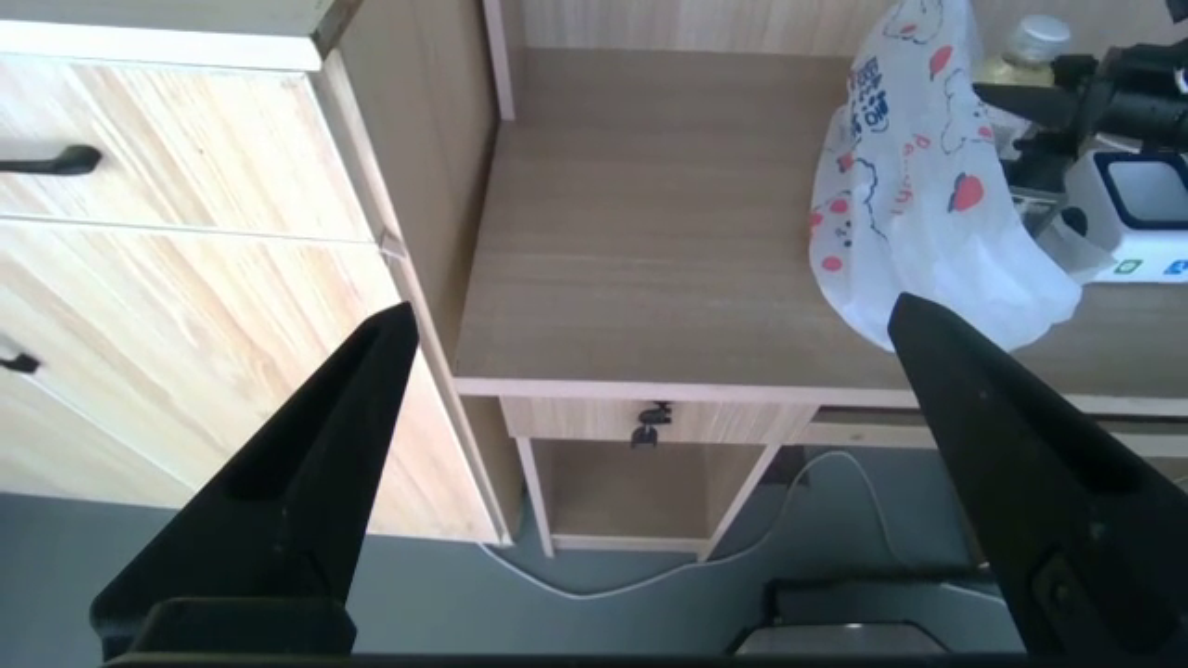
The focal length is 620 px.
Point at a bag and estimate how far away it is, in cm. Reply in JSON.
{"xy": [914, 219], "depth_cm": 46.5}
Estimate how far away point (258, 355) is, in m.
0.568
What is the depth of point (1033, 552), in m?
0.086
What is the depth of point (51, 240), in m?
0.459
